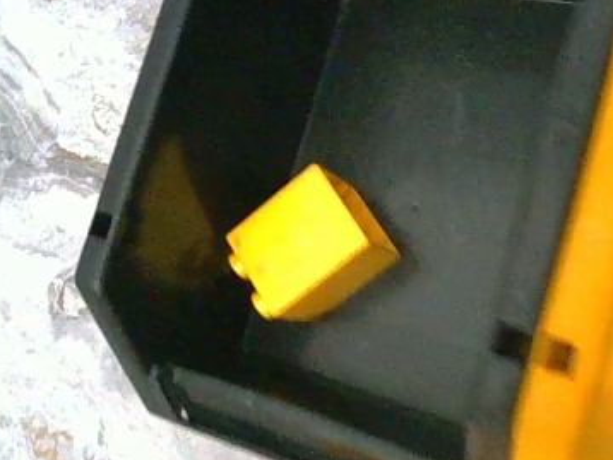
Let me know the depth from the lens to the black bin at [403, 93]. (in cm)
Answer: 23.6 cm
